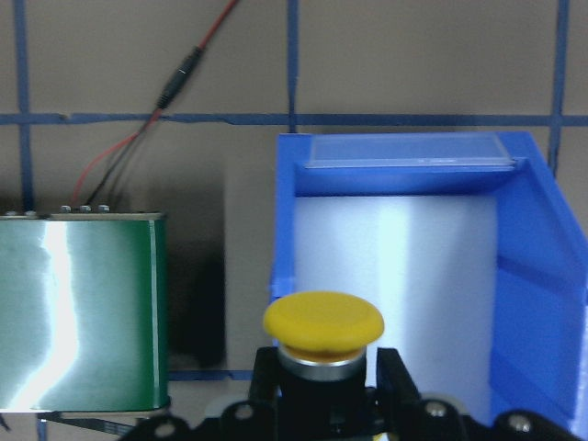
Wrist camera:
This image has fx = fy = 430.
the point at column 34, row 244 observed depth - 320 mm.
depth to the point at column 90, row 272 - 324 mm.
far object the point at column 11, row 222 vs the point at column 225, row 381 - The point at column 225, row 381.
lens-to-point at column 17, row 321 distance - 329 mm.
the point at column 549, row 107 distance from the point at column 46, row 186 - 462 mm.
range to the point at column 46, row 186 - 387 mm.
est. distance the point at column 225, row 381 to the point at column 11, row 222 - 230 mm.
